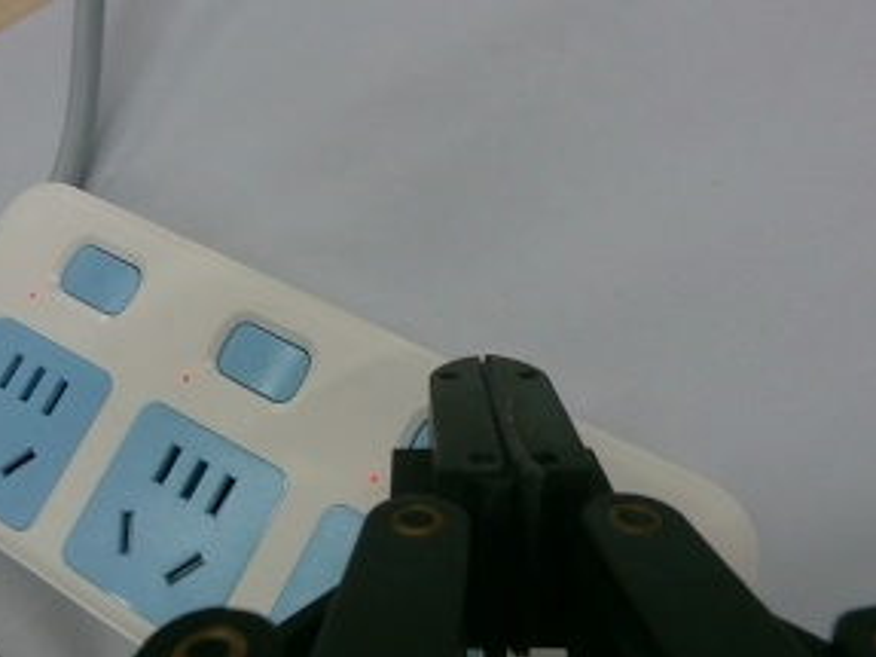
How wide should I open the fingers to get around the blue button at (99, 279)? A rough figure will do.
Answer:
approx. 1 cm
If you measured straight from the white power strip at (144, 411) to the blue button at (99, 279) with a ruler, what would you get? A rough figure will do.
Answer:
approx. 3 cm
